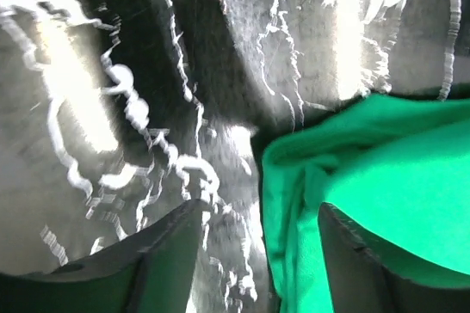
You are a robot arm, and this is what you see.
the green cloth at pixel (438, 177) depth value:
18.3 centimetres
the green cloth left or right of hand:
right
